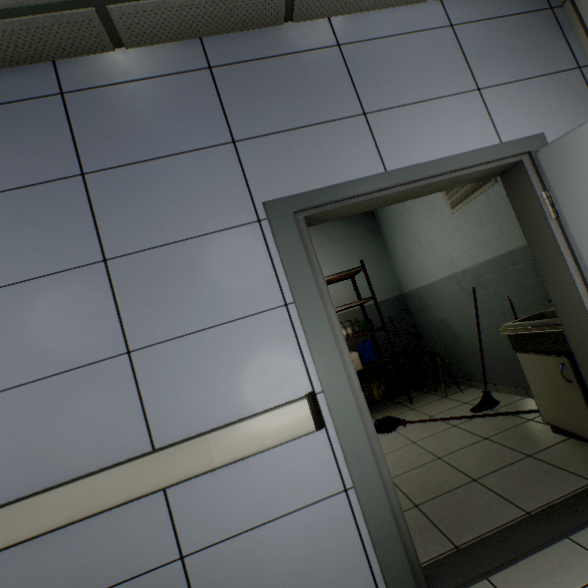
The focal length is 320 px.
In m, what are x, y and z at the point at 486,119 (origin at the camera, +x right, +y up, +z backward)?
(1.24, 1.12, -2.03)

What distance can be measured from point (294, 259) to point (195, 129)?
94 centimetres

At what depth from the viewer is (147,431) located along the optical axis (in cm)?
154

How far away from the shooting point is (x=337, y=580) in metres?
1.50

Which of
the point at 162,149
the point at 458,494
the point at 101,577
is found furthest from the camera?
the point at 458,494

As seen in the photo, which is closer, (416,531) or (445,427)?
(416,531)

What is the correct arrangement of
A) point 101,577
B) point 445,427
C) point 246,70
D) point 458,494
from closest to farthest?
point 101,577, point 246,70, point 458,494, point 445,427

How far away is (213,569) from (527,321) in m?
2.73

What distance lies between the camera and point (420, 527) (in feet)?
6.75

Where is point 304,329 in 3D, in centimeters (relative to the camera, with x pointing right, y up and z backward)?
(6, -19, -166)

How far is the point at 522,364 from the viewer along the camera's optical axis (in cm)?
270

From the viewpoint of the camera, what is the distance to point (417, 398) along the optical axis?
15.8 ft

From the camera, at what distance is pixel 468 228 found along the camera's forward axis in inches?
145

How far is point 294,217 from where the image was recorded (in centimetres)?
176

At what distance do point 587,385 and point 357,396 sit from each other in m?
1.58

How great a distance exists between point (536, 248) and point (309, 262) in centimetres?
156

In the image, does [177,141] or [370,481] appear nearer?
[370,481]

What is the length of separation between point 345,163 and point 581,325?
1756mm

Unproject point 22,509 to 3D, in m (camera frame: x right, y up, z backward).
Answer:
(-1.16, -0.93, -1.39)

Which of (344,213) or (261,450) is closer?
(261,450)

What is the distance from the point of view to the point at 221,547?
148cm

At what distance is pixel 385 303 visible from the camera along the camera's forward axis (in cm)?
566

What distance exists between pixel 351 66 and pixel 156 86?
1170 millimetres
